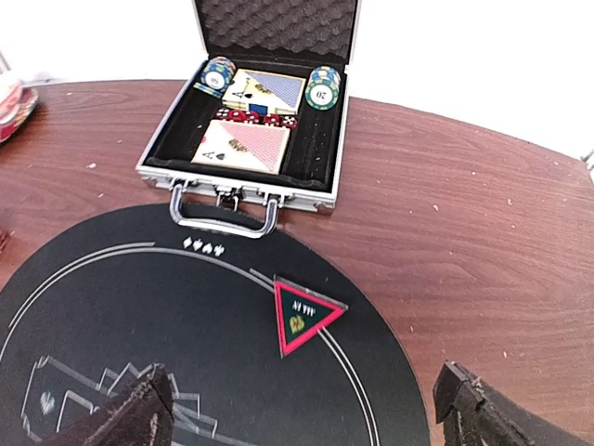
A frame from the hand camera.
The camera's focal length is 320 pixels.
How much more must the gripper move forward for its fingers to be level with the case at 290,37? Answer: Roughly 14.0 inches.
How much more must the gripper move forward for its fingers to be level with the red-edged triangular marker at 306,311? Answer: Roughly 5.6 inches.
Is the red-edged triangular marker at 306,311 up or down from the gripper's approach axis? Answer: Move the gripper down.
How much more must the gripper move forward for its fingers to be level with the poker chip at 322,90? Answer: Roughly 13.0 inches.
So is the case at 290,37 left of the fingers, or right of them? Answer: Pretty sure it's left.
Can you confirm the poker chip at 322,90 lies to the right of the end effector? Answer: Yes.
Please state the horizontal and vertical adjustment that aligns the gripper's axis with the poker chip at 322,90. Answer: It's 0.9 inches right and 3.4 inches up.
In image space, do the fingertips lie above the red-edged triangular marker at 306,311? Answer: No.
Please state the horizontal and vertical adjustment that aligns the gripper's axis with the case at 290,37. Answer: The gripper should go 0.7 inches left and 6.2 inches up.
